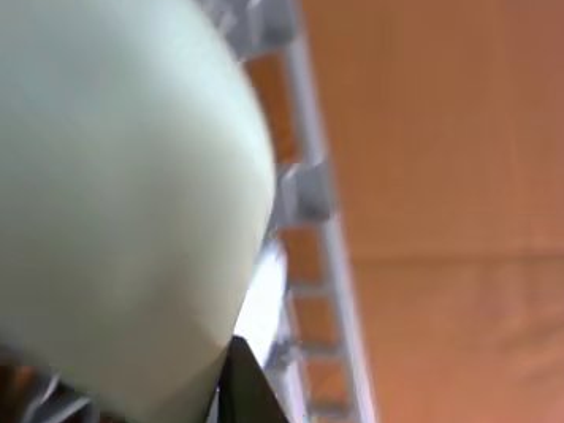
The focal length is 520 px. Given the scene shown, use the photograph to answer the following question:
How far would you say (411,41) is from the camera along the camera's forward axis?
0.420 meters

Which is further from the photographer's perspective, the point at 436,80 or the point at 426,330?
the point at 426,330

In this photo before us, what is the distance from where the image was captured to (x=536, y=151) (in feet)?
1.319

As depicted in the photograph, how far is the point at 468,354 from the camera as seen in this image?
470 millimetres

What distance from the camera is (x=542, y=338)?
438mm

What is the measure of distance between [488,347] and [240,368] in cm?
42.8

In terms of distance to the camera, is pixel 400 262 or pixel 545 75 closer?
pixel 545 75

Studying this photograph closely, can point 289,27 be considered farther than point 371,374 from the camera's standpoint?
No

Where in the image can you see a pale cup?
(11,116)

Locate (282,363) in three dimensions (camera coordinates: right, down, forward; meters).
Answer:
(-0.001, 0.094, 0.325)

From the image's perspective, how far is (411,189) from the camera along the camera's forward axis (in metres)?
0.453

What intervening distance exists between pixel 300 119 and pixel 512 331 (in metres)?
0.281

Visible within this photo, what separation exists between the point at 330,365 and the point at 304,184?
0.355 ft

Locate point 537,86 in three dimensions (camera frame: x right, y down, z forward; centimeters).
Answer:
(17.6, -8.8, 39.0)

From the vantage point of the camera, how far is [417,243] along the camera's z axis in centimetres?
46.4

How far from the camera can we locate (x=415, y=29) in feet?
1.366

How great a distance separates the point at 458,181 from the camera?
0.434m

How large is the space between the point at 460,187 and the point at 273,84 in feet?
0.702
